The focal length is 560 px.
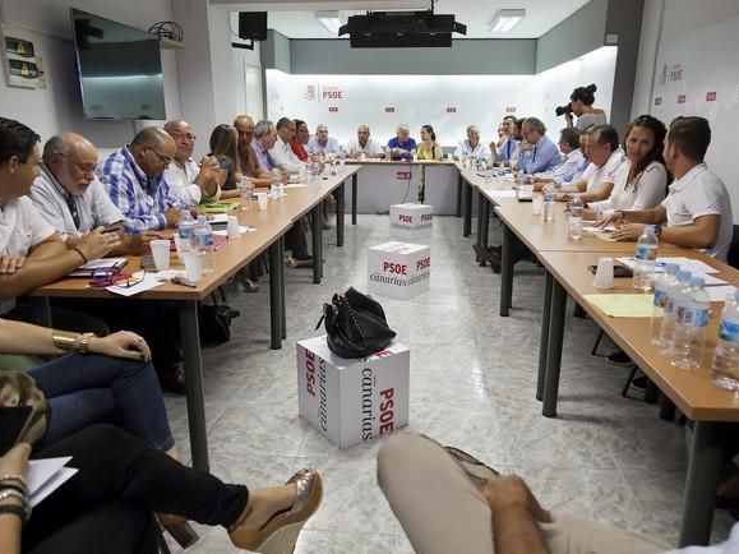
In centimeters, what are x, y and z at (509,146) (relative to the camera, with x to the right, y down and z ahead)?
(201, -188, 797)

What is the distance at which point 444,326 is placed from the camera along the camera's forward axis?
3577 millimetres

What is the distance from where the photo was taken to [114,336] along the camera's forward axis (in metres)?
1.68

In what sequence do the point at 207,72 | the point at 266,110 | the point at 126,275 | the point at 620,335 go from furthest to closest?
the point at 266,110
the point at 207,72
the point at 126,275
the point at 620,335

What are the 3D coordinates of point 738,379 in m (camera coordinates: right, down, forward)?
(0.78, 0.22, 1.17)

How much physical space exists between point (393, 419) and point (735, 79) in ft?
12.6

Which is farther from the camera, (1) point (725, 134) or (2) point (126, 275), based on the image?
(1) point (725, 134)

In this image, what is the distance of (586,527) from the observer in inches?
44.3

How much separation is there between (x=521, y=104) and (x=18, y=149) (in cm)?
1001

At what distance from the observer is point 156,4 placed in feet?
17.1

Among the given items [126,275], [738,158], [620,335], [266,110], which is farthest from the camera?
[266,110]

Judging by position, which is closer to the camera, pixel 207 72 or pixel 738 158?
pixel 738 158

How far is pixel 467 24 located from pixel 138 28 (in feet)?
18.3

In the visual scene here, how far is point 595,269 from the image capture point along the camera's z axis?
2150mm

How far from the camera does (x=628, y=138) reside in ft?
10.4

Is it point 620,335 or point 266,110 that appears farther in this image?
point 266,110

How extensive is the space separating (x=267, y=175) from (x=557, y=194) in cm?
270

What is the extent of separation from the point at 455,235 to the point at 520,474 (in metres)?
4.58

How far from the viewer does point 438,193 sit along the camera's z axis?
778 centimetres

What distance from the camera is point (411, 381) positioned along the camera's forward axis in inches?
110

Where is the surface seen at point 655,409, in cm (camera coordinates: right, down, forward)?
(130, 60, 253)

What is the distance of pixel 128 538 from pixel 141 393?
1.88ft

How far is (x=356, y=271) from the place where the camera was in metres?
4.88
